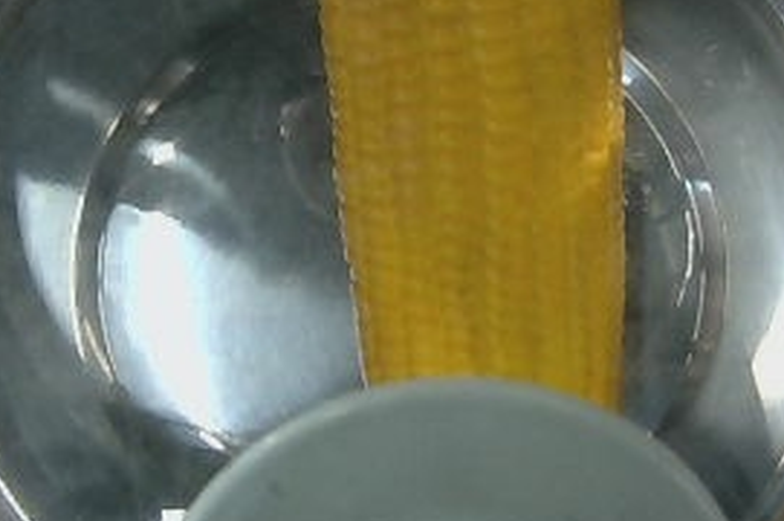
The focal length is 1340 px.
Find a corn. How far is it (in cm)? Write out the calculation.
Location: (473, 21)
Endpoints: (334, 124), (620, 117)
Size in the image = √((620 - 334)² + (124 - 117)²) = 286 px
Physical size ≈ 4.8 cm
Depth = focal length × physical size / size in the image = 1340 × 4.8 / 286 = 22.5 cm
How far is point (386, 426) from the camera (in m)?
0.149
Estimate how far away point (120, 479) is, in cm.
27.2
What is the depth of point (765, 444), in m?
0.283
